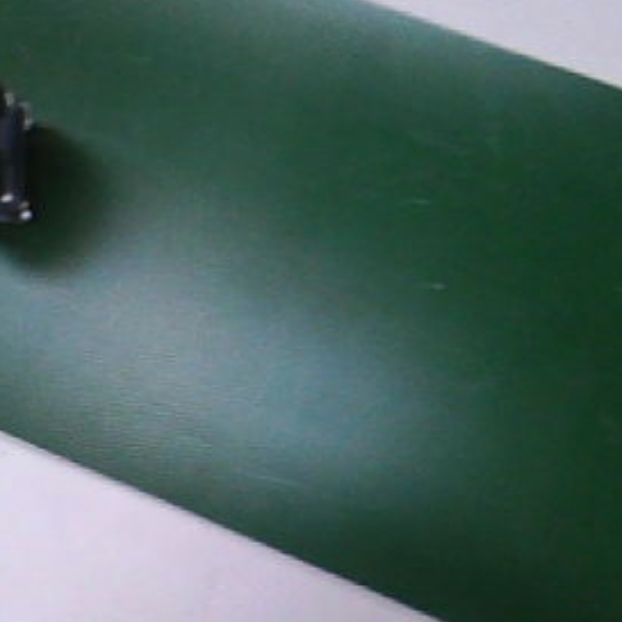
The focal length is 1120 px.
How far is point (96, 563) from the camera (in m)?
0.356
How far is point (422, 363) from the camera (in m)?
0.289
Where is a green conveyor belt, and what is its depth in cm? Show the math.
Position in the image: (445, 315)
Endpoints: (185, 503), (359, 2)
Size in pixels = √((359 - 185)² + (503 - 2)²) = 530 px
Physical size ≈ 14.2 cm
Distance from the camera = focal length · physical size / size in pixels = 1120 · 14.2 / 530 = 30.0 cm
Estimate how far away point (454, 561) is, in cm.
28.2
